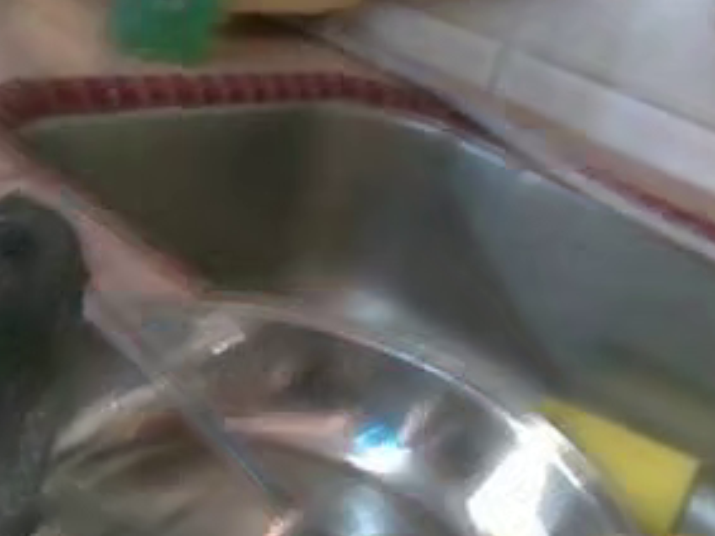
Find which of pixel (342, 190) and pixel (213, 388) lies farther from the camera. Pixel (342, 190).
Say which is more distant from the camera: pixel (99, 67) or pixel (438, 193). Pixel (438, 193).
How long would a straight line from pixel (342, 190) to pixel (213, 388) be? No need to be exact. 39 cm.
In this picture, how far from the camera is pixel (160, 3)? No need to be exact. 54 cm.
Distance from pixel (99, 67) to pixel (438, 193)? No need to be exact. 22 cm.
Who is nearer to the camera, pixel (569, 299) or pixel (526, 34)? Pixel (569, 299).
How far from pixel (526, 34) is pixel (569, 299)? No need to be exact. 20 cm.
